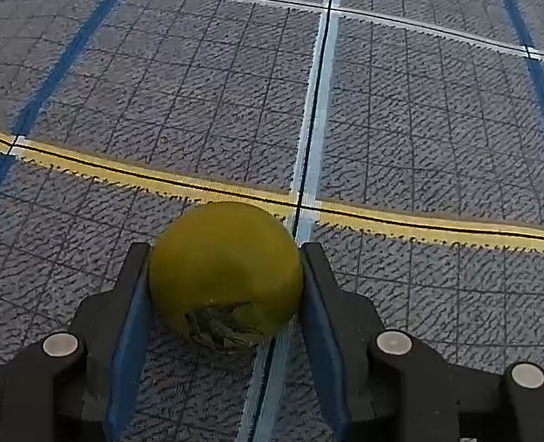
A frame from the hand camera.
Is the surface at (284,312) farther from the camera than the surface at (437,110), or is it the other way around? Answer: surface at (437,110)
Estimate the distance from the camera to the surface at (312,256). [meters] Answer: 0.113
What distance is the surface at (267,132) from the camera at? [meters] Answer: 0.156
